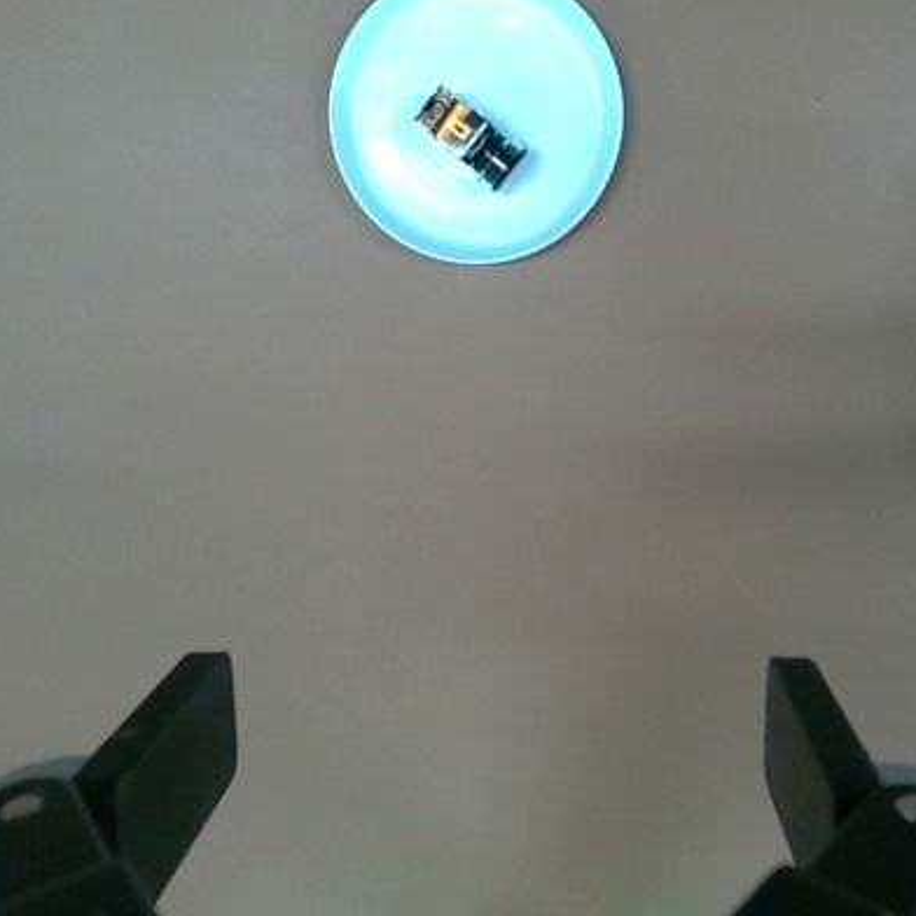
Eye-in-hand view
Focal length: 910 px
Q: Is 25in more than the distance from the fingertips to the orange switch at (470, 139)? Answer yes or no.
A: yes
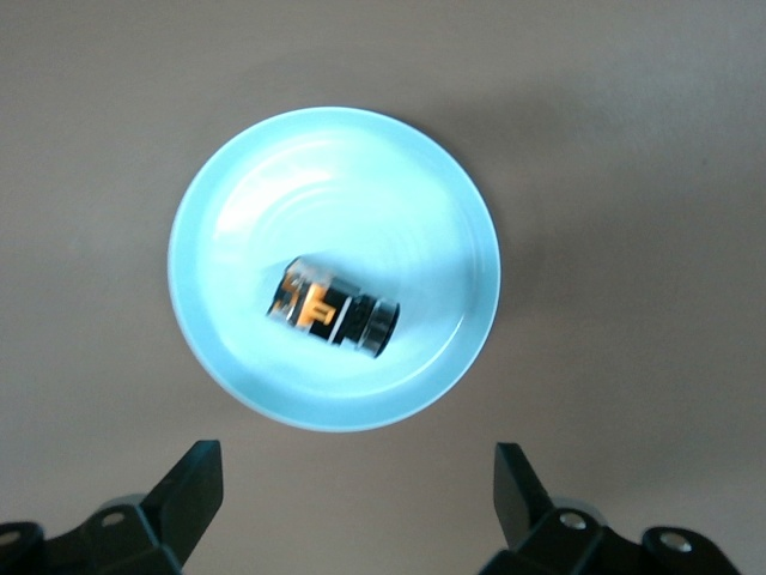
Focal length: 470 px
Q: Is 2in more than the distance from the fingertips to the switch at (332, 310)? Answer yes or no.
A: no
